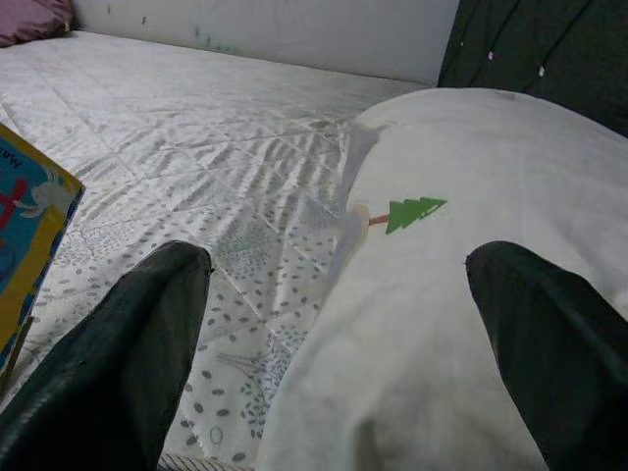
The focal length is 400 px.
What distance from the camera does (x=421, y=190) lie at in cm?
31.1

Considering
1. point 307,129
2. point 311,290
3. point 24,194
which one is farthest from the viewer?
point 307,129

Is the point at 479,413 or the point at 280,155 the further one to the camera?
the point at 280,155

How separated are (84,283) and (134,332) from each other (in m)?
0.351

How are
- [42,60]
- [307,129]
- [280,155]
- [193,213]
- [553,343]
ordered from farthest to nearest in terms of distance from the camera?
[42,60], [307,129], [280,155], [193,213], [553,343]

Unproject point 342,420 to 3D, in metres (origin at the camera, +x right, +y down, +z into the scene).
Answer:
(0.015, 0.097, 0.205)

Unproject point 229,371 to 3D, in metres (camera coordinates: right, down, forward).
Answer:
(-0.064, 0.107, 0.306)

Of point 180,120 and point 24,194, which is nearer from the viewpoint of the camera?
point 24,194

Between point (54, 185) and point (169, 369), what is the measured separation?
1.059 ft

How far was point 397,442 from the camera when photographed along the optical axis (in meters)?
0.195

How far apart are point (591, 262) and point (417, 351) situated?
0.106m

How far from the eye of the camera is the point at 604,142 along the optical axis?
331 millimetres

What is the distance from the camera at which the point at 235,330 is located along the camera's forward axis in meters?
0.341

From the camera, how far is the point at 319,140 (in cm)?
76.8

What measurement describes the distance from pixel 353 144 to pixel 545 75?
1.187ft

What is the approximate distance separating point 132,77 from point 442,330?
1.000 meters

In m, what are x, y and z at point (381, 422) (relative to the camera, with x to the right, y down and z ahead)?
(0.033, 0.094, 0.197)

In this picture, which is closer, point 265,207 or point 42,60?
point 265,207

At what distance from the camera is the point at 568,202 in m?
0.251

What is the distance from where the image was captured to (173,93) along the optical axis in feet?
2.914

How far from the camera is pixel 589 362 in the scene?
6.3 centimetres

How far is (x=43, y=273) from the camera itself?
0.309 m

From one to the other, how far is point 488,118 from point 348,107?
63.2 centimetres
